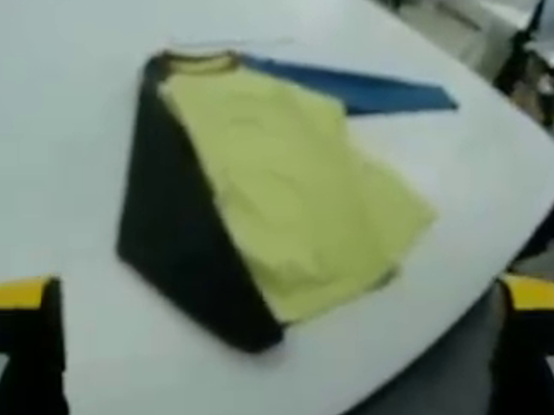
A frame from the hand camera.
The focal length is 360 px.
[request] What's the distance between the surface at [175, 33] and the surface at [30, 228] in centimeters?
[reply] 45.4
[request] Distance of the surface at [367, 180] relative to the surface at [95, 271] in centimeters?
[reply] 33.2
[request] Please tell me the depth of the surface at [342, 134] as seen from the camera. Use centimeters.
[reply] 48.7
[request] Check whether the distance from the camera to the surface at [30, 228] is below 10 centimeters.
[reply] No
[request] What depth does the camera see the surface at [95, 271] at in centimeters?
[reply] 29.5
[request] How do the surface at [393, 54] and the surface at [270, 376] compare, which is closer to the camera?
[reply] surface at [270, 376]
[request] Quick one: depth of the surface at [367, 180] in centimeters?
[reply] 45.5
